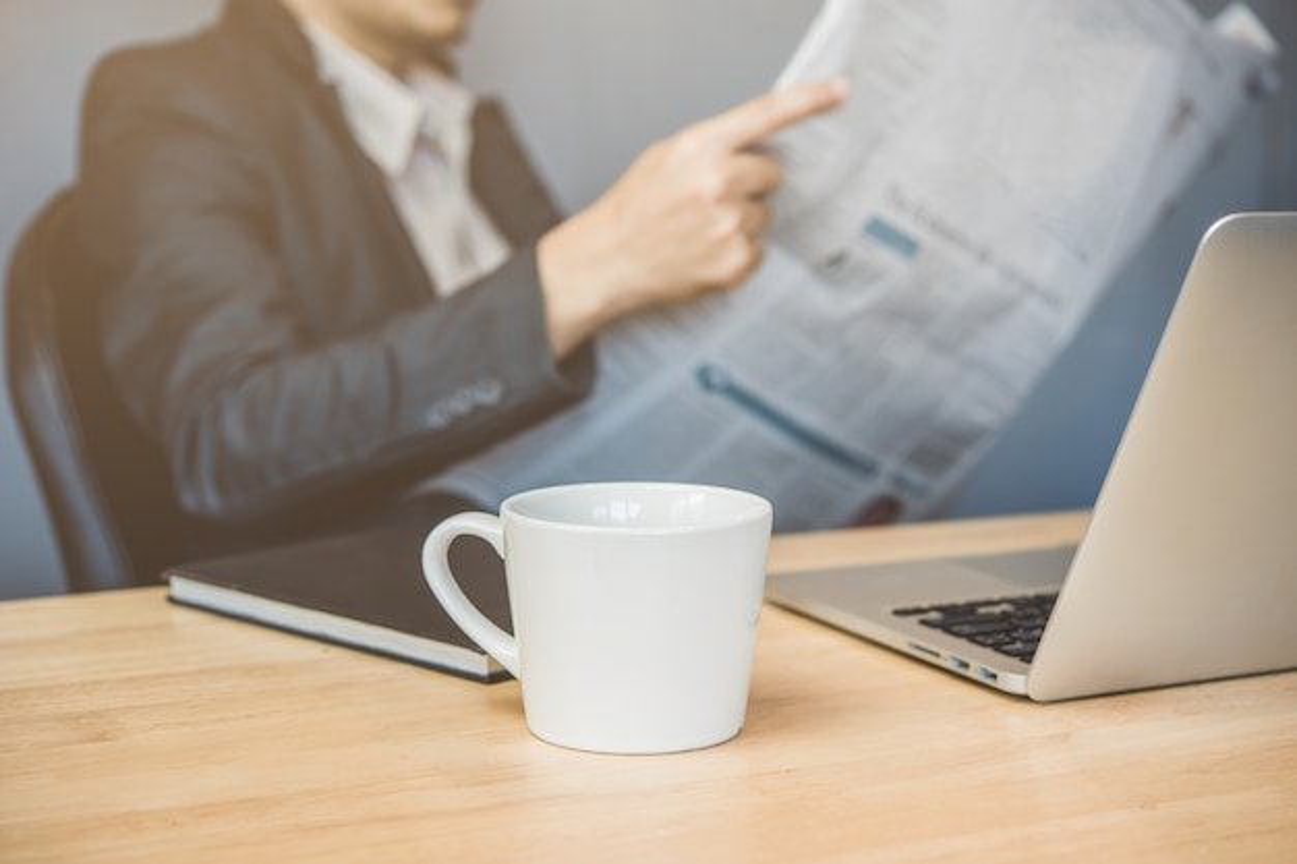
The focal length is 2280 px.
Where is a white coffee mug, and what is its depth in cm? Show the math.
Location: (622, 608)
Endpoints: (423, 554), (751, 645)
Apparent span = sqrt((751 - 423)**2 + (645 - 554)**2) = 340 px
Actual span ~ 11.4 cm
Depth = focal length * actual span / apparent span = 2280 * 11.4 / 340 = 76.4 cm
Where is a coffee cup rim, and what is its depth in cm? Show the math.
Location: (730, 521)
Endpoints: (500, 506), (771, 508)
Apparent span = sqrt((771 - 500)**2 + (508 - 506)**2) = 271 px
Actual span ~ 9.3 cm
Depth = focal length * actual span / apparent span = 2280 * 9.3 / 271 = 78.2 cm
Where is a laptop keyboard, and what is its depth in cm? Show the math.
Location: (991, 622)
Endpoints: (891, 612), (1043, 624)
Apparent span = sqrt((1043 - 891)**2 + (624 - 612)**2) = 152 px
Actual span ~ 5.9 cm
Depth = focal length * actual span / apparent span = 2280 * 5.9 / 152 = 88.5 cm
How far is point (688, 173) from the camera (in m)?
1.187
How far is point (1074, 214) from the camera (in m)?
1.307
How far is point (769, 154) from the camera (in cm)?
119.8
